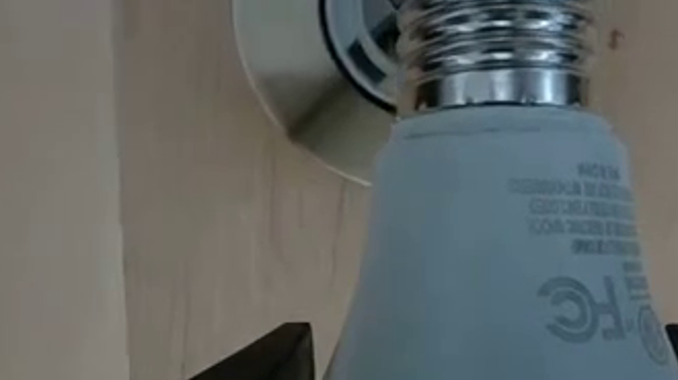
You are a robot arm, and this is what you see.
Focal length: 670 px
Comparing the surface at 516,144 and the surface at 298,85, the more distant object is the surface at 298,85.
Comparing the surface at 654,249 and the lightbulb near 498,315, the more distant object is the surface at 654,249.
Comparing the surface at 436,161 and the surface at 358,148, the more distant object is the surface at 358,148.
